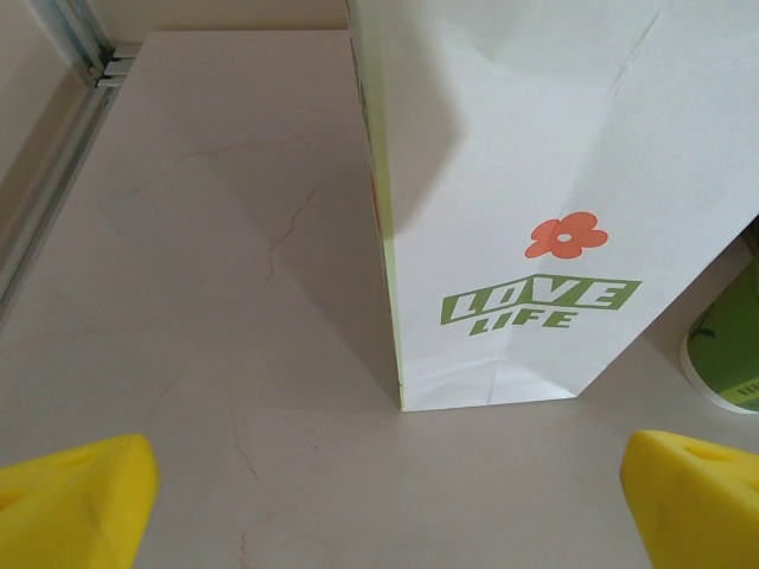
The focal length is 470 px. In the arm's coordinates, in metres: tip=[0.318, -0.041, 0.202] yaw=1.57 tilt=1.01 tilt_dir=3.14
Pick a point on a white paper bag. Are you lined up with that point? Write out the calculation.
White paper bag: at (565, 145)
Going straight down, the gripper lands at: (390, 531)
Gap right in the image: about 0.045 m
Gap up in the image: about 0.068 m
Image right, in the arm's axes = (cos(yaw), sin(yaw)) = (cos(1.57), sin(1.57)) = (0.001, 1.000)
Image up, in the arm's axes = (-sin(yaw), cos(yaw)) = (-1.000, 0.001)
Move = gap right * image right + gap up * image up = 0.045 * (0.001, 1.000) + 0.068 * (-1.000, 0.001) = (-0.068, 0.045) m
Target = tip + move = (0.318, -0.041) + (-0.068, 0.045) = (0.250, 0.004) m
Distance to move = sqrt((-0.068)^2 + 0.045^2) = 0.082 m
Lined up (within 0.02 m)? 0.082 >= 0.02, so no
